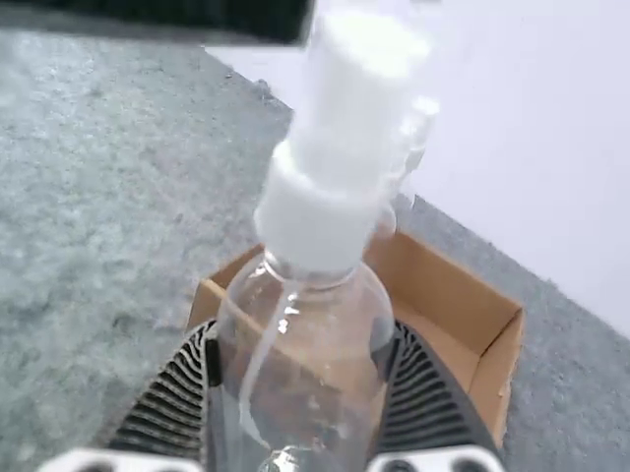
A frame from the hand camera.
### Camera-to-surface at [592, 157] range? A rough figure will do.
roughly 16 in

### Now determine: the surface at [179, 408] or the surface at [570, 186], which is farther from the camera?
the surface at [570, 186]

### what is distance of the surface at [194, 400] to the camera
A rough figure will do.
roughly 4 in

